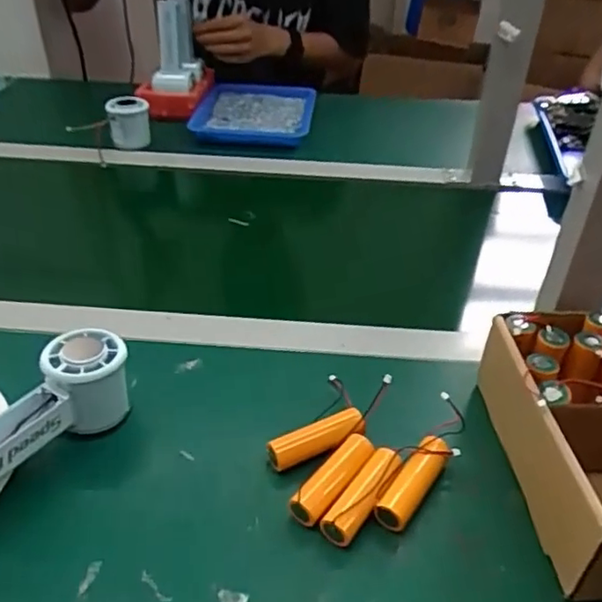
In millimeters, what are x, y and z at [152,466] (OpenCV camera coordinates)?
(-106, 118, 426)

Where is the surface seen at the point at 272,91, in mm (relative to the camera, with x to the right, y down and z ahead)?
(-48, -350, 998)

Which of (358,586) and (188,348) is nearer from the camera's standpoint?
(358,586)

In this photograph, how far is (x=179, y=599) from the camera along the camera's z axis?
1.152 feet

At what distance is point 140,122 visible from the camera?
828mm

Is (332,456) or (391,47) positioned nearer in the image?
(332,456)

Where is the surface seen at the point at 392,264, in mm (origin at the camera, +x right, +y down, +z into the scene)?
(190, -76, 1232)

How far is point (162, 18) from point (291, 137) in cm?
32.8

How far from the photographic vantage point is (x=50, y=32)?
44.00 inches

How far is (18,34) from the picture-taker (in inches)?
44.46

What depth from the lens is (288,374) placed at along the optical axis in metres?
0.501

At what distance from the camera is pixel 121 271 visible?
1.187 meters

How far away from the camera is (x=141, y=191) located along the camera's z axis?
42.42 inches

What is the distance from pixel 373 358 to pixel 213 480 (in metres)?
0.175

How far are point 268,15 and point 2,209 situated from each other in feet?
1.934

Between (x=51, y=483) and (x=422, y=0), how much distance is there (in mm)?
2508

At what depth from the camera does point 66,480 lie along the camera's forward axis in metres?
0.410

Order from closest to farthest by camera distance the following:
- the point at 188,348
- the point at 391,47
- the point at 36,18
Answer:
the point at 188,348 < the point at 36,18 < the point at 391,47

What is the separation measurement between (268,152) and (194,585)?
2.029ft

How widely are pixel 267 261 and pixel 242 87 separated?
0.390 m

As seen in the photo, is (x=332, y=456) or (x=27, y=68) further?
(x=27, y=68)

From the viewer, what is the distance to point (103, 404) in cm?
43.0

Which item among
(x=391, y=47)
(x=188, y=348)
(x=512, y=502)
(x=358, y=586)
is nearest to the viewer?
(x=358, y=586)
